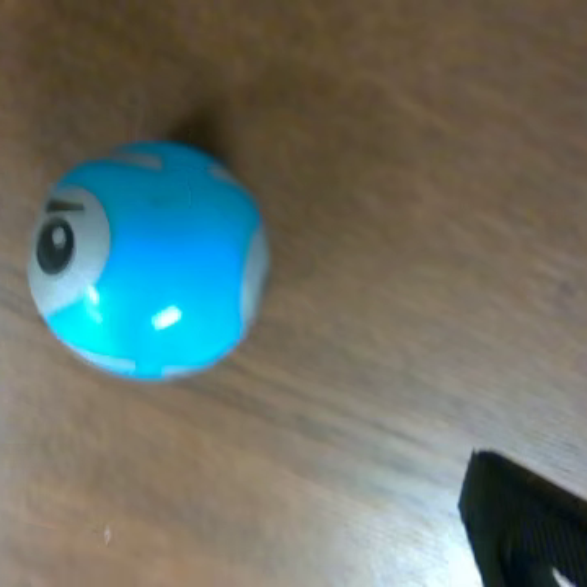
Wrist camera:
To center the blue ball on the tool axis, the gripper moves 1.3 cm left and 3.2 cm up.
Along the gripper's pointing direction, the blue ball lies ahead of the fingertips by 3.7 cm.
